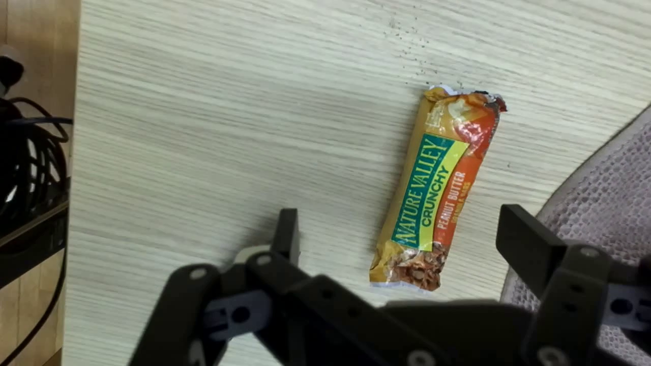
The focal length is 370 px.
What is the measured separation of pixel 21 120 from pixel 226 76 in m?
0.231

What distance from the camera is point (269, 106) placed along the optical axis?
22.4cm

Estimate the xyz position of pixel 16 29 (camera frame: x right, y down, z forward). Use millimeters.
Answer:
(-780, -374, 927)

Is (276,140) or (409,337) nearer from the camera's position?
(409,337)

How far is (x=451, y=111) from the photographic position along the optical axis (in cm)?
19.9

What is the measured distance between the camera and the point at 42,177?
386mm

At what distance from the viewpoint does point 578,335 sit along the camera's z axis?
73 millimetres

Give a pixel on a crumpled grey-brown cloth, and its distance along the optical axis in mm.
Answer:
(600, 203), 224 mm

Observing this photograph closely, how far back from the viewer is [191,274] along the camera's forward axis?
0.351ft

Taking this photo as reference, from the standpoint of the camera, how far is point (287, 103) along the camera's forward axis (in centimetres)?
22.3

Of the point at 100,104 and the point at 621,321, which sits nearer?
the point at 621,321

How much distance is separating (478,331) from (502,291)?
0.639ft

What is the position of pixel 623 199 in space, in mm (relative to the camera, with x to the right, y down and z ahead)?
(181, 12, 228)

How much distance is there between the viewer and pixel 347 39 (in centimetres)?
21.2

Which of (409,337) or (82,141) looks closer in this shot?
(409,337)

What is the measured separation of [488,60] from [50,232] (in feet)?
1.866

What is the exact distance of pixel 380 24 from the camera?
0.687 ft

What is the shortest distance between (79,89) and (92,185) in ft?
0.199
